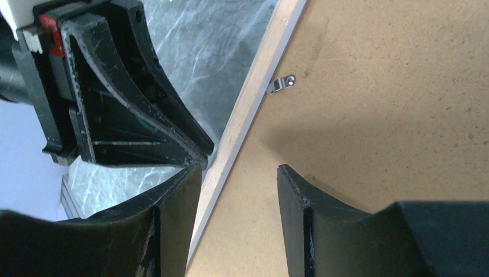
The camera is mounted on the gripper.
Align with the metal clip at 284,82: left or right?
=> Right.
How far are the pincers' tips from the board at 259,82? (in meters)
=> That's about 0.060 m.
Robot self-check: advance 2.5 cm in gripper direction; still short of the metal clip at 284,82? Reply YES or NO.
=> YES
